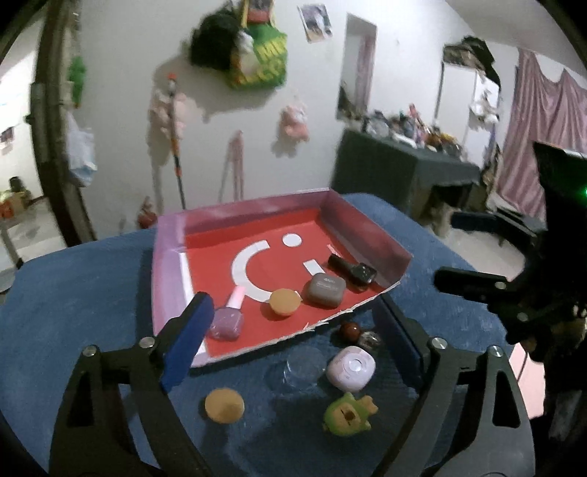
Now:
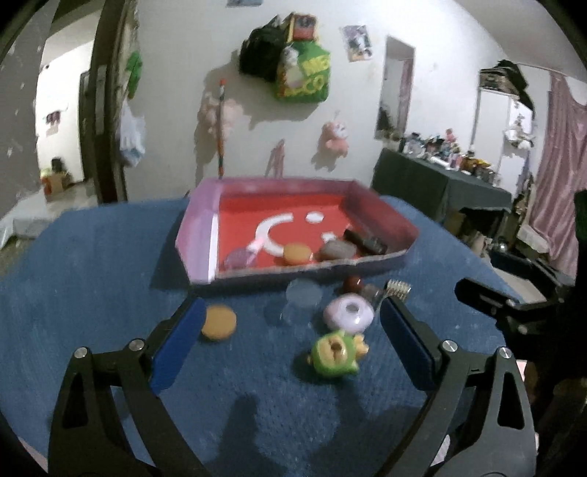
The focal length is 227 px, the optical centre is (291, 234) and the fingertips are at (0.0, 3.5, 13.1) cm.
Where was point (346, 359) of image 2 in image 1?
[360, 423]
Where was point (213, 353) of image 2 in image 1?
[229, 435]
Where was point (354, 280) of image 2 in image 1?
[351, 328]
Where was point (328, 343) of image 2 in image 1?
[341, 413]
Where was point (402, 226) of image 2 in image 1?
[387, 242]
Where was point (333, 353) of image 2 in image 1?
[347, 421]
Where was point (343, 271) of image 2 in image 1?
[339, 320]
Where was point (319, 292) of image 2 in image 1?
[318, 350]
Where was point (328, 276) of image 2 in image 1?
[324, 327]
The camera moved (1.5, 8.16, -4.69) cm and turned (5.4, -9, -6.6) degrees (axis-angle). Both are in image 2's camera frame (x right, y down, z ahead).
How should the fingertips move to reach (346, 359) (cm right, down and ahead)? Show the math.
Same point in image 1: (360, 423)
Lens distortion: too large to triangulate
Depth by eye ≈ 15.7 cm
Right of the camera ≈ 4.4 cm
Down from the camera ≈ 10.0 cm
Offset = (right, down, depth) - fingertips = (4.4, 10.0, 15.7) - (0.0, 3.5, 13.1) = (4.4, 6.5, 2.6) cm
Between the fingers? no
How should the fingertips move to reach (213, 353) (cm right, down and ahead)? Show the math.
Same point in image 1: (229, 435)
Lens distortion: too large to triangulate
Depth by eye ≈ 17.9 cm
Right of the camera ≈ -7.2 cm
Down from the camera ≈ 11.0 cm
Offset = (right, down, depth) - fingertips = (-7.2, 11.0, 17.9) - (0.0, 3.5, 13.1) = (-7.2, 7.5, 4.8) cm
Between the fingers? no
